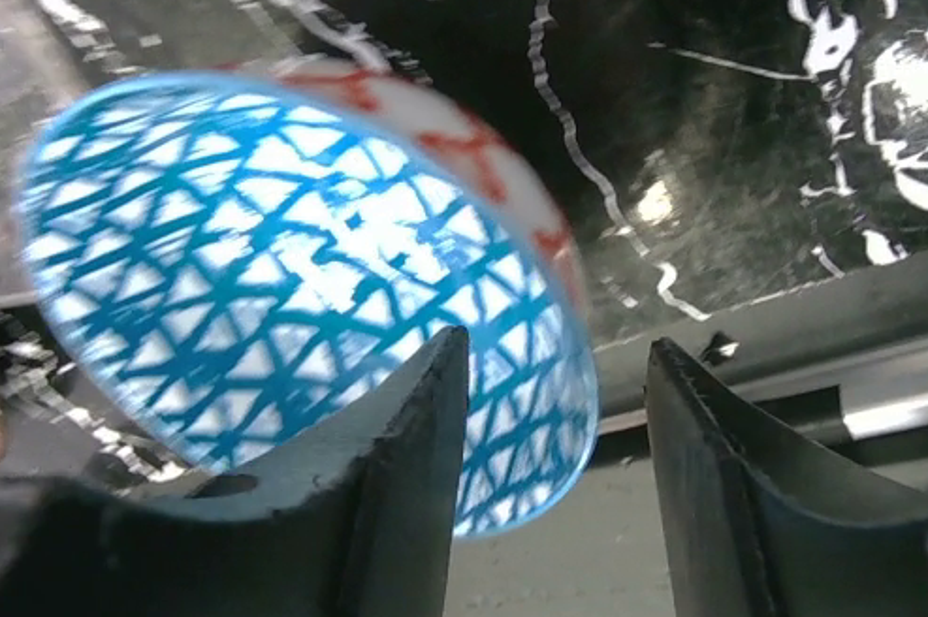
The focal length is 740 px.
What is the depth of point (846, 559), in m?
0.045
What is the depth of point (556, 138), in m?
0.167
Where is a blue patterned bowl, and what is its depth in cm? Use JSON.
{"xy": [241, 251], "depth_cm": 18.2}
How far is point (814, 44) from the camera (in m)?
0.141
